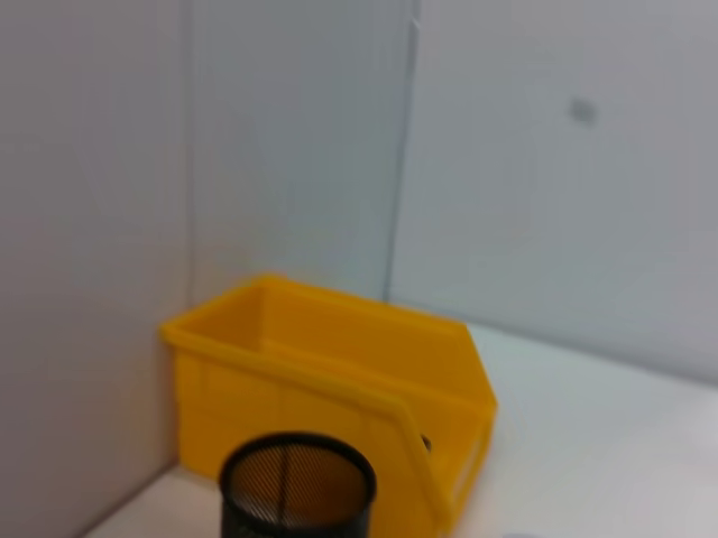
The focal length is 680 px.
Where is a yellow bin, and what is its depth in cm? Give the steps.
Position in the image: (424, 374)
Opposite edges: (176, 369), (486, 448)
Apparent size = sqrt((486 - 176)^2 + (448 - 369)^2) = 320 px
Physical size: about 23.9 cm
Distance = focal length * physical size / apparent size = 680 * 23.9 / 320 = 50.8 cm
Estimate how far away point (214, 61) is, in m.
0.47
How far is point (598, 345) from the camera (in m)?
0.81
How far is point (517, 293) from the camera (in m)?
0.83
